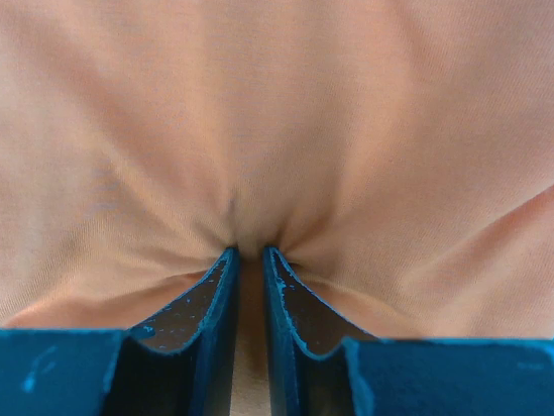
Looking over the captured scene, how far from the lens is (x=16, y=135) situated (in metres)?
0.134

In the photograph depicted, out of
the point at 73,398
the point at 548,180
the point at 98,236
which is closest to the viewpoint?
the point at 73,398

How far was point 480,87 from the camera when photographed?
4.68 inches

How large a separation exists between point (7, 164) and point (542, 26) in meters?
0.176

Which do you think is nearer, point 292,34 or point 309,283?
point 292,34

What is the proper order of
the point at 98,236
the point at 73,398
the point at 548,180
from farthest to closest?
1. the point at 98,236
2. the point at 548,180
3. the point at 73,398

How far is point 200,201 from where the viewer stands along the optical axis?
0.135 metres

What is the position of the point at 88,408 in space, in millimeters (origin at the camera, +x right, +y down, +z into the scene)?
(-14, 15, 29)

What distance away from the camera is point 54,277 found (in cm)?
14.9

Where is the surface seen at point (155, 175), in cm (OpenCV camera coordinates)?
(-4.2, -1.1, 13.5)

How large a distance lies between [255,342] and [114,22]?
0.392 ft

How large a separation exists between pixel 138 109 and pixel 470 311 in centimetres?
13.4

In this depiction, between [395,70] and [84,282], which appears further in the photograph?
[84,282]

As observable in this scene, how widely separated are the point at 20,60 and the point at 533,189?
6.65 inches

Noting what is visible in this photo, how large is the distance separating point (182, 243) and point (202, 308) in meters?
0.056

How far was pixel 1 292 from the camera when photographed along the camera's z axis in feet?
0.501

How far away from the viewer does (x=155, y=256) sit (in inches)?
5.64

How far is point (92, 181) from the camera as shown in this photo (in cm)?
13.7

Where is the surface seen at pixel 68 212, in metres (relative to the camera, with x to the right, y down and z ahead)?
(-0.076, 0.002, 0.140)

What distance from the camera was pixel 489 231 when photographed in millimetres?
131

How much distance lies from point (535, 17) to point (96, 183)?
145 millimetres

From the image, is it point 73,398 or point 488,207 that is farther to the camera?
point 488,207

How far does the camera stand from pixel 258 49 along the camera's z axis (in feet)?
0.403
